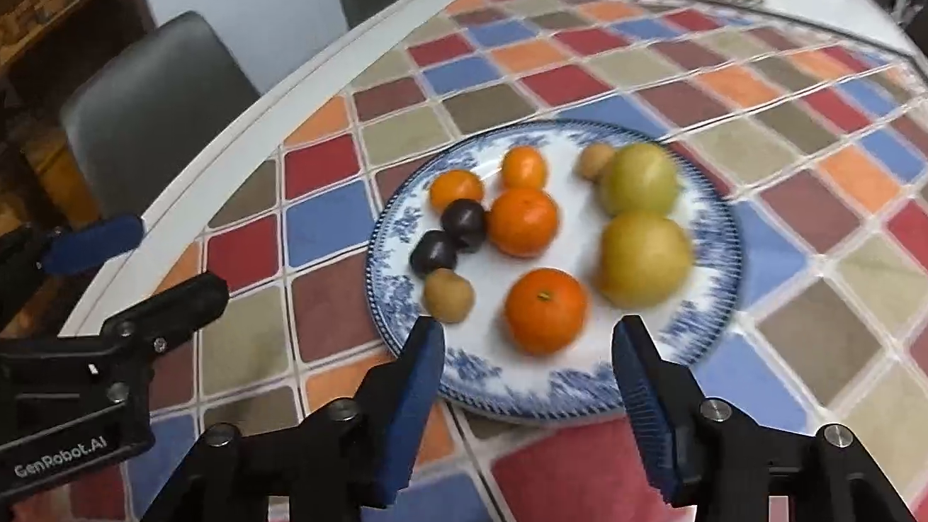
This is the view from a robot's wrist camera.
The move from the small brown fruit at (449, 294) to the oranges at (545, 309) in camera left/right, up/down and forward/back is 5 centimeters right, 0 centimeters down and 2 centimeters back.
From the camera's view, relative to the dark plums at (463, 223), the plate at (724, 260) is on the right.
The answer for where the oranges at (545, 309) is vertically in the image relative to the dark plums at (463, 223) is down.
